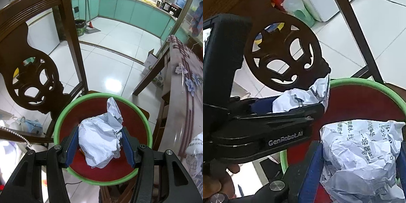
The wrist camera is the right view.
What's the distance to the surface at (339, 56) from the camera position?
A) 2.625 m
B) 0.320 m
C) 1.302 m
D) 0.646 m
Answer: C
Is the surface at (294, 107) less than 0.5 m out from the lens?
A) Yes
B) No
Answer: A
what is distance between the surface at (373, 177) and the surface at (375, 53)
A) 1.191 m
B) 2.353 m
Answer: A
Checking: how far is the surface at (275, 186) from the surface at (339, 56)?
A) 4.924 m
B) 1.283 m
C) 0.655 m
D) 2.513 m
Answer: B
